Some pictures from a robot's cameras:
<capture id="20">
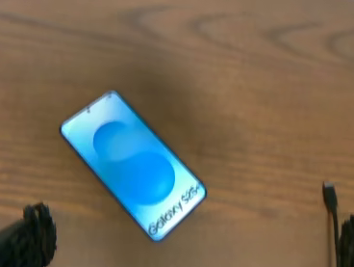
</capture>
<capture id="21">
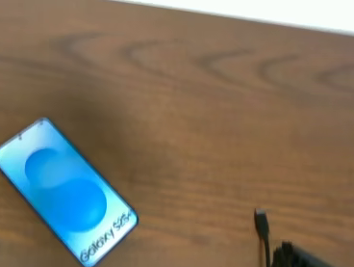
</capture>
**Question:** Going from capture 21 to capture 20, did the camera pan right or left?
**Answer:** left

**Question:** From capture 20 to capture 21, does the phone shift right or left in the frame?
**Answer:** left

